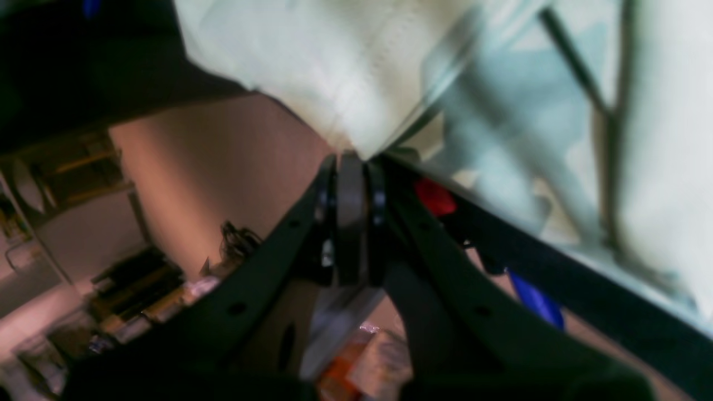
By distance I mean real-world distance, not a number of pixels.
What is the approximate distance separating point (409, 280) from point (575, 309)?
92 millimetres

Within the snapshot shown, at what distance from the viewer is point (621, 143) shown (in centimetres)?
8.9

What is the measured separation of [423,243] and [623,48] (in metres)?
0.074

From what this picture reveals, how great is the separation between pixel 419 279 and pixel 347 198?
3.1 centimetres

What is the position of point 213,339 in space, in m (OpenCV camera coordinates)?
(-0.025, 0.024, 0.052)

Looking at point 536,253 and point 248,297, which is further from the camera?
point 536,253

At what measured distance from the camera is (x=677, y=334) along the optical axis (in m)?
0.106

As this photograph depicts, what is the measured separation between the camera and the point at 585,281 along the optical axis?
11.7 centimetres

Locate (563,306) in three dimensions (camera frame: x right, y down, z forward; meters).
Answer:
(0.086, 0.044, 0.127)

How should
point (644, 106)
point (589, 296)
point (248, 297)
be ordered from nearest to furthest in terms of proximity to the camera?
point (248, 297) < point (644, 106) < point (589, 296)

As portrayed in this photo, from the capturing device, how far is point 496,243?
131 millimetres

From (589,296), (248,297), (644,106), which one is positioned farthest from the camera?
(589,296)

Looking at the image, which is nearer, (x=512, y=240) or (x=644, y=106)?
(x=644, y=106)

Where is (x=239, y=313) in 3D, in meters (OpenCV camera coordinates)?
(-0.024, 0.022, 0.061)

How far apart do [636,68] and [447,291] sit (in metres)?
0.079

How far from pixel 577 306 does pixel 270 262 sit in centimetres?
12.6

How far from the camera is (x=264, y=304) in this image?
0.061m

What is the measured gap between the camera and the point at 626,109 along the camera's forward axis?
8.5 centimetres

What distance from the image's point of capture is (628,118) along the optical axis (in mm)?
86

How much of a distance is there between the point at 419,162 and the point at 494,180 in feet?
0.100

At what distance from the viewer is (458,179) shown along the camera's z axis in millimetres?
126

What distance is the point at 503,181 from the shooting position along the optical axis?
11.6 centimetres

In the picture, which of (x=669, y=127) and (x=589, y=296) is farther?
(x=589, y=296)
